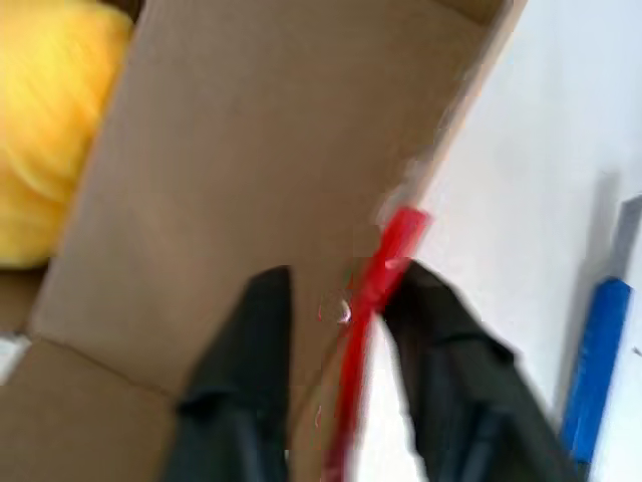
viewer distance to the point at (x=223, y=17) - 0.127m
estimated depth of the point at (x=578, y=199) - 0.182m
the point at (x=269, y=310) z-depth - 0.072m
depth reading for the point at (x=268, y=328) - 0.069m
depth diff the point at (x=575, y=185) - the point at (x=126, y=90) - 0.056m
